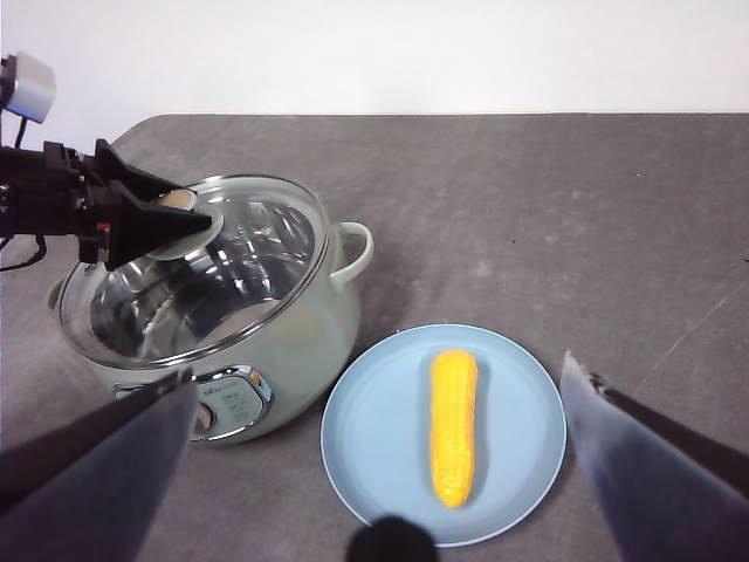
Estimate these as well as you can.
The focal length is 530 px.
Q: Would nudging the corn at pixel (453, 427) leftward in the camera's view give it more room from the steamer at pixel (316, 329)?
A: No
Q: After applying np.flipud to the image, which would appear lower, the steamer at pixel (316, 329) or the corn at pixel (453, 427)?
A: The steamer
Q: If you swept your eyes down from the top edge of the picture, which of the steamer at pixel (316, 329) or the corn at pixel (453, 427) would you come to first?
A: The steamer
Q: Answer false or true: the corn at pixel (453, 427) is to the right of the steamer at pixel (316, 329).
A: True
